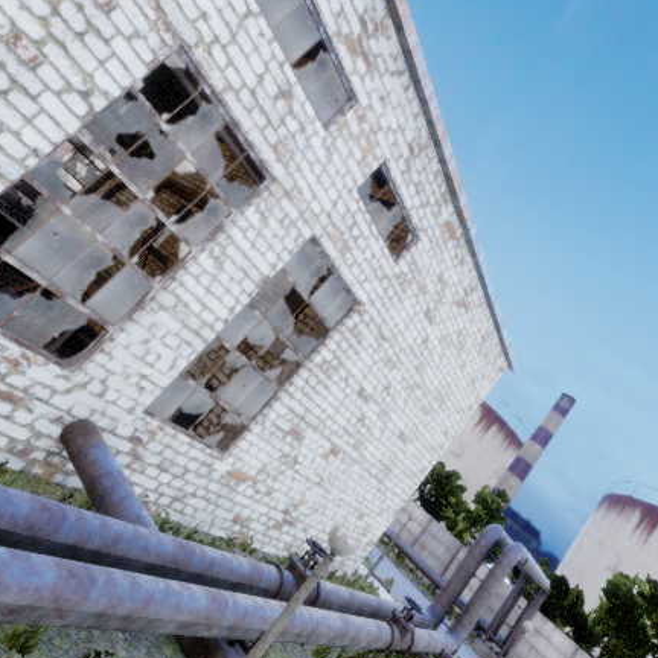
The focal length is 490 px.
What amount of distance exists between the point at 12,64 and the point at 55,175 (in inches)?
1535

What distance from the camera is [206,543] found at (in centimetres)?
1234

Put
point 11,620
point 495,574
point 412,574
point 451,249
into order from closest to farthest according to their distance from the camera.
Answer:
point 11,620 → point 451,249 → point 495,574 → point 412,574

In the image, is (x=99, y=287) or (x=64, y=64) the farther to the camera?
(x=99, y=287)

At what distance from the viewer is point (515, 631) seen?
26384 millimetres

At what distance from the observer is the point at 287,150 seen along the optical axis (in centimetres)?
961

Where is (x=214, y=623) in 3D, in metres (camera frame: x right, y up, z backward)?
(-1.51, -3.99, -7.09)

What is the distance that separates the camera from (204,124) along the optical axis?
24.1m

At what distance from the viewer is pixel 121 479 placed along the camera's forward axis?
8.43 metres

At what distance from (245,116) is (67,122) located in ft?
9.35

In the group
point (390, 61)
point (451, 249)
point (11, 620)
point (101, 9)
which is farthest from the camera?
point (451, 249)

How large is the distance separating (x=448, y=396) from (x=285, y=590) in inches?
417

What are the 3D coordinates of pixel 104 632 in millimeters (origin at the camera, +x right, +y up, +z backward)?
(-3011, -4124, -7292)

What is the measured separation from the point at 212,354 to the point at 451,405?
9488 millimetres

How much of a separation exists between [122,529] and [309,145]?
742cm

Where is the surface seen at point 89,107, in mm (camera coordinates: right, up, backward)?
(-3452, 3256, -7340)

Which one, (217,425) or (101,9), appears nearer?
(101,9)

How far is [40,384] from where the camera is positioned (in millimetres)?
8802

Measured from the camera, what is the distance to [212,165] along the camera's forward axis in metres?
22.6

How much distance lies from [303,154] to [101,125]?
17.5m

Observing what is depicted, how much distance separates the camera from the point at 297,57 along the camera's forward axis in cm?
1386

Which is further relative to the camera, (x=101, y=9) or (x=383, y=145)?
(x=383, y=145)

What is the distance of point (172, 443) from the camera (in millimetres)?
11177
